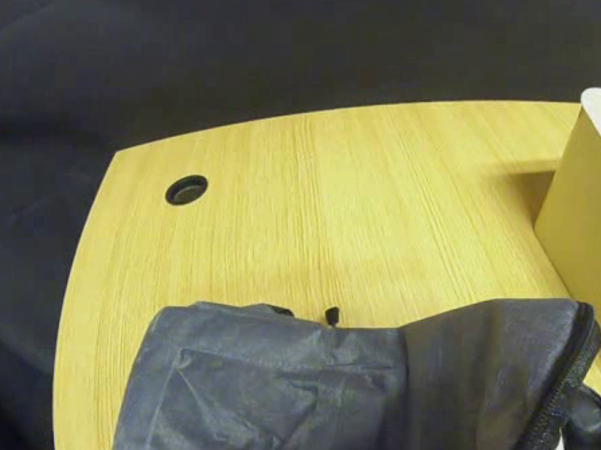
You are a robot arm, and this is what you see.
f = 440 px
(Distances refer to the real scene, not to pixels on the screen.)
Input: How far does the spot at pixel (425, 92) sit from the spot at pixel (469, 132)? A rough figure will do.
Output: 0.11 meters
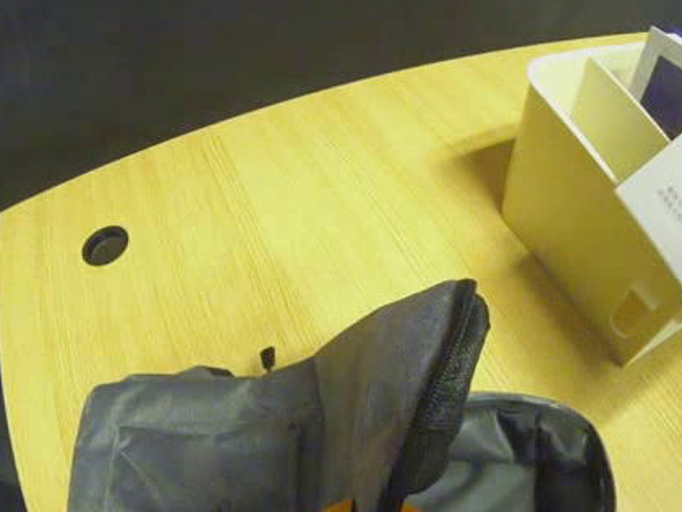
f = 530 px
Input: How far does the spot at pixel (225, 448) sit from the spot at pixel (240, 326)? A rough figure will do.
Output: 0.14 meters
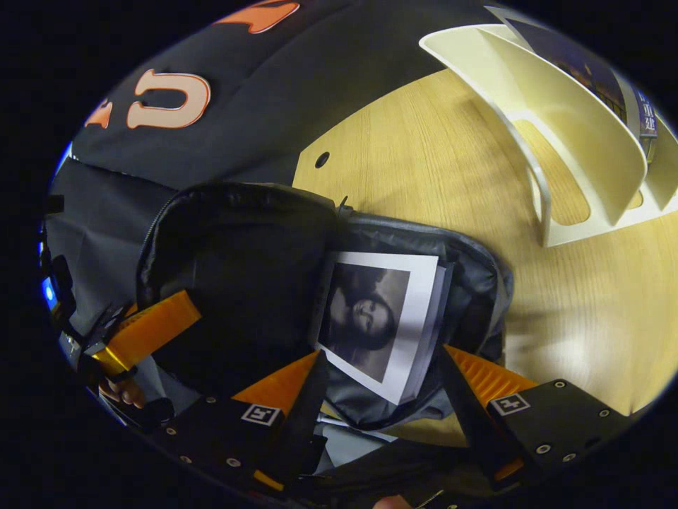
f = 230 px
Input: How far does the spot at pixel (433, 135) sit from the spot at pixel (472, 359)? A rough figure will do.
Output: 0.37 meters
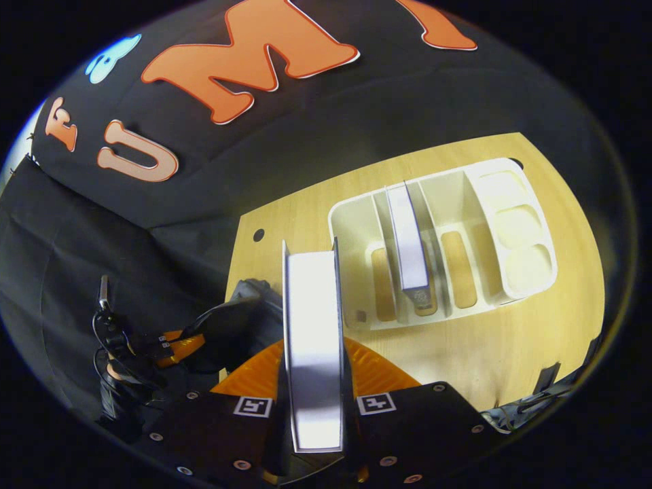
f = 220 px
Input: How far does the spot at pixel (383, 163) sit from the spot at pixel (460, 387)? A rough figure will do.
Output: 0.71 meters
